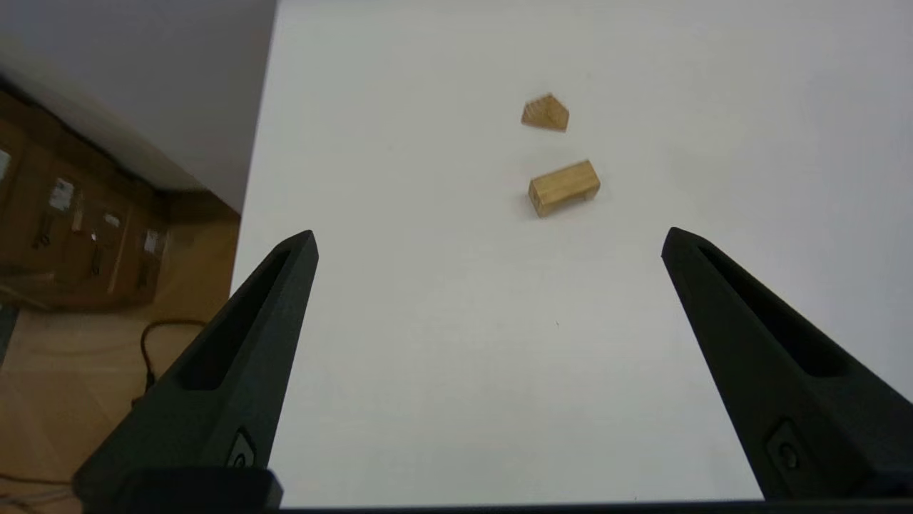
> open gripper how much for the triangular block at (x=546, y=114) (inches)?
1.9 inches
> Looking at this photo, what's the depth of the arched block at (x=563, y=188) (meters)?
0.429 meters
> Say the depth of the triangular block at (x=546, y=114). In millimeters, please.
473 millimeters
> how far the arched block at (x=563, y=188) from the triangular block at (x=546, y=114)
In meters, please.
0.095 meters
